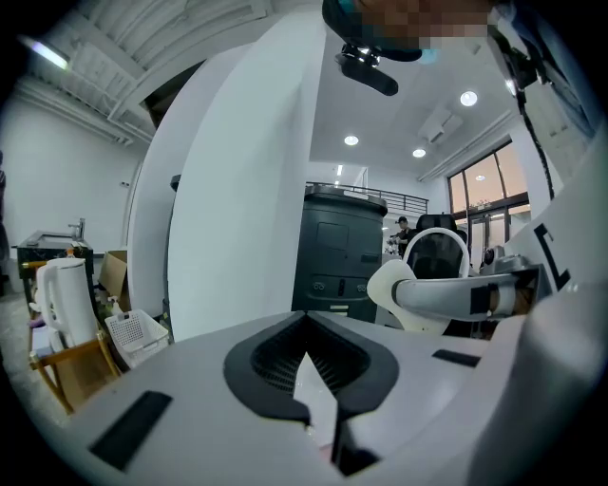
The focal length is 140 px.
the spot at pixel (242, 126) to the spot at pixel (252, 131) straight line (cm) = 3
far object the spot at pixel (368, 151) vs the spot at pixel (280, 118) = spot at pixel (368, 151)
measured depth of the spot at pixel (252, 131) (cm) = 19
